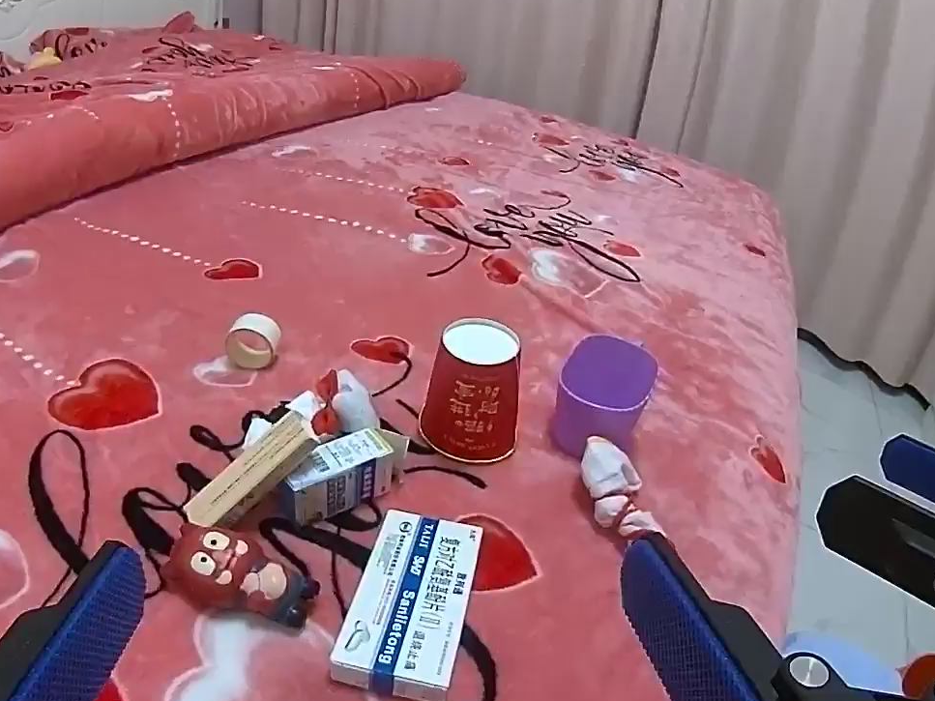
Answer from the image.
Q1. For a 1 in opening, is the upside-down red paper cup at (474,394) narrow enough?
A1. No

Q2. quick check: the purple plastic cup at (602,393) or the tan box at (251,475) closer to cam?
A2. The tan box

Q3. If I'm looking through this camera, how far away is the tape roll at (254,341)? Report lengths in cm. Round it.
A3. ~47 cm

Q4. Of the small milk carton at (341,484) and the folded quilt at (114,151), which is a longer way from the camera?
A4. The folded quilt

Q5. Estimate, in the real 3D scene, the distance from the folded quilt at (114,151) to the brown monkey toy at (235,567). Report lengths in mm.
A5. ~752 mm

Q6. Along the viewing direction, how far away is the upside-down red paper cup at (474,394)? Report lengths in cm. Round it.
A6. ~37 cm

